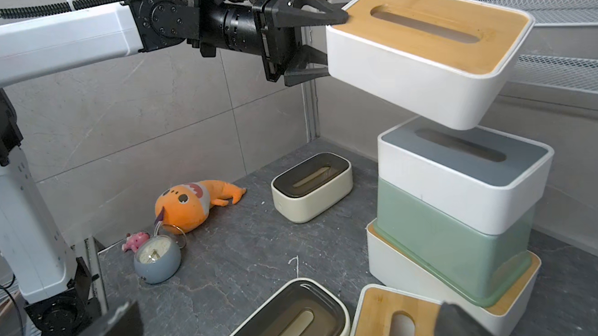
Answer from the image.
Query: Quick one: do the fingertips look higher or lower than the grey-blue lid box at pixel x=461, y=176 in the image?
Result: Lower
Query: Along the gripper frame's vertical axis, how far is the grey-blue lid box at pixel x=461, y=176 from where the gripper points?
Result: 9.5 centimetres down
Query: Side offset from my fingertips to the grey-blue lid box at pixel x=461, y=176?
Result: 18.7 centimetres to the right
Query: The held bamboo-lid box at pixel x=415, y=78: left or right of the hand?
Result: Right
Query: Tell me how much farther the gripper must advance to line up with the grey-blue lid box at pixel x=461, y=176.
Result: 22.8 centimetres
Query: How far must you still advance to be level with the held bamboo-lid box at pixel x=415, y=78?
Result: 21.9 centimetres
